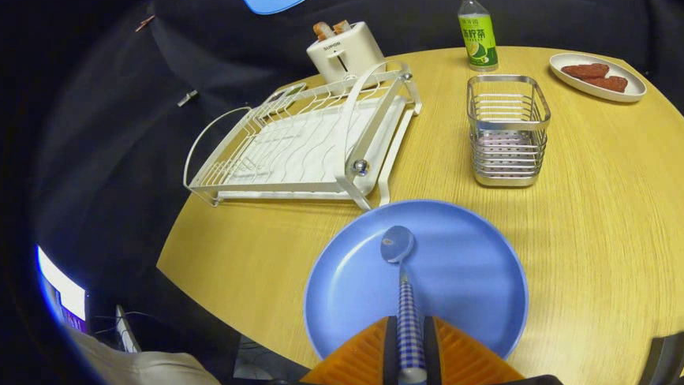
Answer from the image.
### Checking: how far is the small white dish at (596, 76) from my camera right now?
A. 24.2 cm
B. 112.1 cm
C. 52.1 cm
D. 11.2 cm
A. 24.2 cm

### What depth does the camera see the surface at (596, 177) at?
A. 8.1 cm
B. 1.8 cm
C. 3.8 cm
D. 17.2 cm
D. 17.2 cm

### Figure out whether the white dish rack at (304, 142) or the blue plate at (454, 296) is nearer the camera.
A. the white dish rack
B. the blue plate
B. the blue plate

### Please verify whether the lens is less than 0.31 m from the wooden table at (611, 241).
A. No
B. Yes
B. Yes

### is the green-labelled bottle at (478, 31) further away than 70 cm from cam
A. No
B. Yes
A. No

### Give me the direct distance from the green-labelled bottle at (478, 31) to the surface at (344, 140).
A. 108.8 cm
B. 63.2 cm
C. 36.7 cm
C. 36.7 cm

